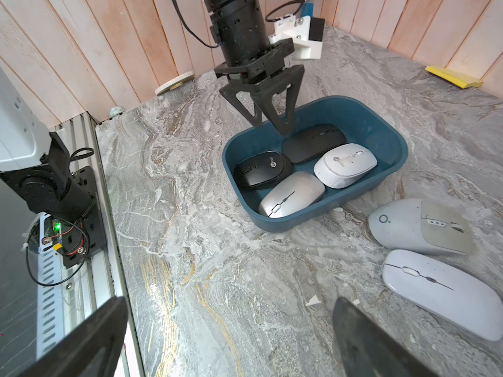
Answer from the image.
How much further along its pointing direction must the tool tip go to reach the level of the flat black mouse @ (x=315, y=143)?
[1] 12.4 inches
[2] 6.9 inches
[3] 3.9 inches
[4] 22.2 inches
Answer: [1]
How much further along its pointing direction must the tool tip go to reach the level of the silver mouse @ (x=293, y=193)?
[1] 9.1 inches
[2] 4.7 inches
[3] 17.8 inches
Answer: [1]
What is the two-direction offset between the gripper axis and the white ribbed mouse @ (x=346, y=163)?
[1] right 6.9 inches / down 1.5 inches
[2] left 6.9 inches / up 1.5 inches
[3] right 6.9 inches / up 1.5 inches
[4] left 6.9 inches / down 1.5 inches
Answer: [1]
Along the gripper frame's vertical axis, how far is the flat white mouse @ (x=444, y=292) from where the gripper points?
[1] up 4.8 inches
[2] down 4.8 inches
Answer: [2]
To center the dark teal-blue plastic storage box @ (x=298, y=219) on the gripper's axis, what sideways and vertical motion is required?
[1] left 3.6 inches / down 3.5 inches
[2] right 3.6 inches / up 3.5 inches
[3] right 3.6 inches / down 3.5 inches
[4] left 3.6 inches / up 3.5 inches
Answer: [3]
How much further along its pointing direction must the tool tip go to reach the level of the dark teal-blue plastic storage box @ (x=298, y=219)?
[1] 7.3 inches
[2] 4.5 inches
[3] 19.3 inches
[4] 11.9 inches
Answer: [1]
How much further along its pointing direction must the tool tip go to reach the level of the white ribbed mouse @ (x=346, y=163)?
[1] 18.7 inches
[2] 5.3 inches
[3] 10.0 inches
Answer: [3]
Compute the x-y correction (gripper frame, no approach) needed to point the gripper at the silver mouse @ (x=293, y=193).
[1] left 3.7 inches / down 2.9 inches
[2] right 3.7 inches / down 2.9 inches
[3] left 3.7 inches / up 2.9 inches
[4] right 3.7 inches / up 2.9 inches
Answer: [2]
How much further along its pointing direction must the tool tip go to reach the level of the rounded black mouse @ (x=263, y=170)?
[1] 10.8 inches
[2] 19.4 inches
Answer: [1]
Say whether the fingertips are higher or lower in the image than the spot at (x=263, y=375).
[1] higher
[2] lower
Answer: [1]
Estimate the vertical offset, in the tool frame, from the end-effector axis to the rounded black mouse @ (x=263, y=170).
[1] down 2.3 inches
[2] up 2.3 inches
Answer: [1]
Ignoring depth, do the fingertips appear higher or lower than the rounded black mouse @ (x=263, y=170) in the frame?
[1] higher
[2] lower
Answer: [2]
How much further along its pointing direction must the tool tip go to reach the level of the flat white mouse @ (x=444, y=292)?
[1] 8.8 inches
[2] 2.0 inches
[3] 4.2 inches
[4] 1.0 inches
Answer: [3]
